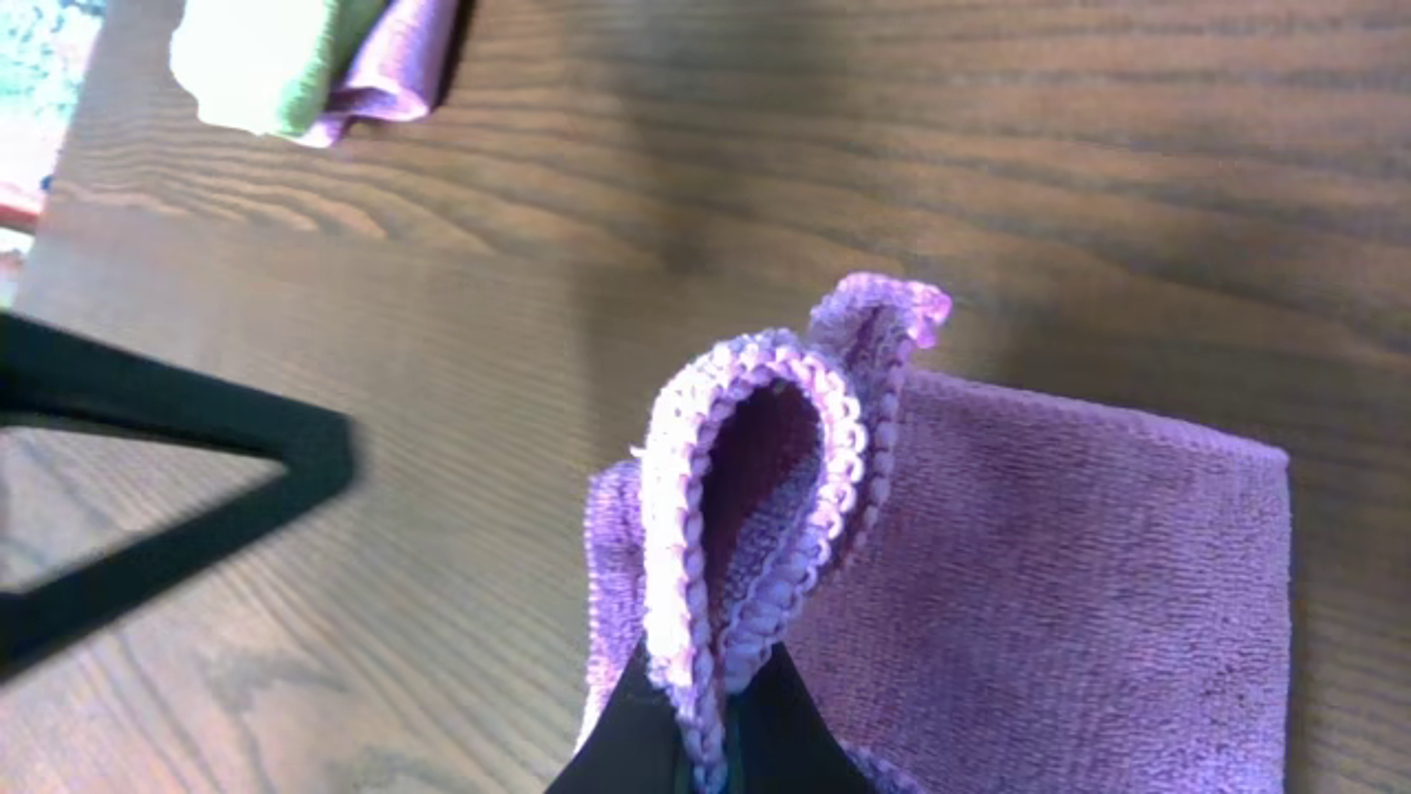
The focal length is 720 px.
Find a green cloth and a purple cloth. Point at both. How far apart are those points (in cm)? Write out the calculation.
Green cloth: pixel (261, 51), depth ≈ 30.3 cm
Purple cloth: pixel (389, 87), depth ≈ 30.2 cm
Offset in the image plane ≈ 5.8 cm
Depth offset = 30.3 - 30.2 = 0.1 cm
Straight-line distance = √(offset in the image plane² + depth offset²) = √(5.8² + 0.1²) = 5.8 cm
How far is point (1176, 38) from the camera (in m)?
0.16
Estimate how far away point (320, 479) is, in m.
0.14
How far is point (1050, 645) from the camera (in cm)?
14.3
